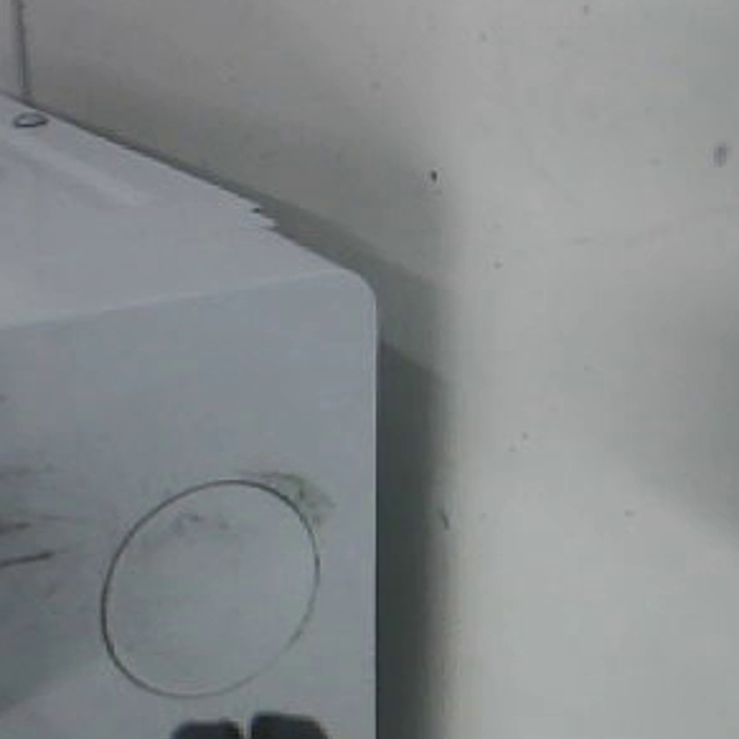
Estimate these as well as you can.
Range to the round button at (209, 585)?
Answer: Approx. 19.0 cm
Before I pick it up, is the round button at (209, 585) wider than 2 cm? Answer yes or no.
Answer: Yes
